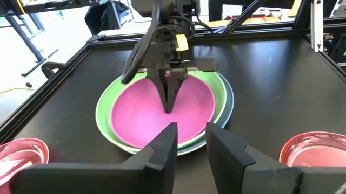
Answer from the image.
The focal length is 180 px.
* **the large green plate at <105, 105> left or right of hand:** left
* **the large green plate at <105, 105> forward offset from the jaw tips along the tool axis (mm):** 215
